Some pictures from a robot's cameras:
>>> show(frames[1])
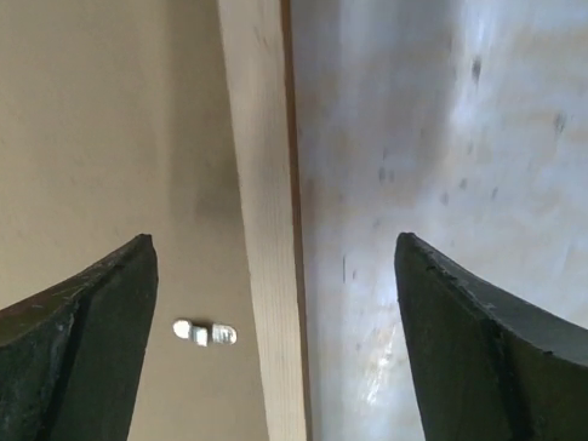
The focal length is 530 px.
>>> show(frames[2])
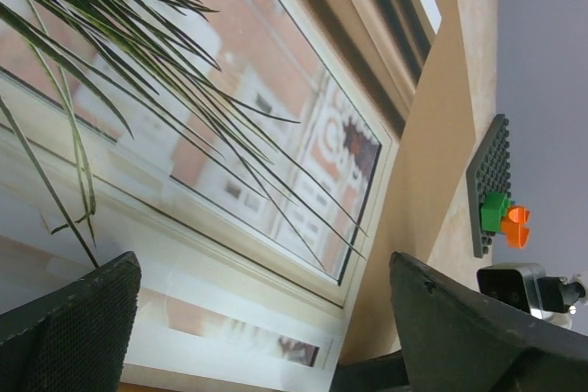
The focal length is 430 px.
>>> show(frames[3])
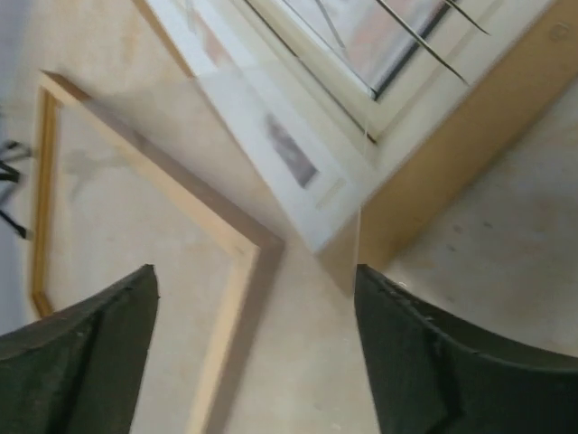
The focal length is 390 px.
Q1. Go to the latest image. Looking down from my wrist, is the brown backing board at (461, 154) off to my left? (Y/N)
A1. N

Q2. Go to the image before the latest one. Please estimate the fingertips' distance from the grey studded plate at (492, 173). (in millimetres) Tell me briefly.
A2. 449 millimetres away.

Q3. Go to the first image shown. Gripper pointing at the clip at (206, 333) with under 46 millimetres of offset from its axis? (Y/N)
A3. N

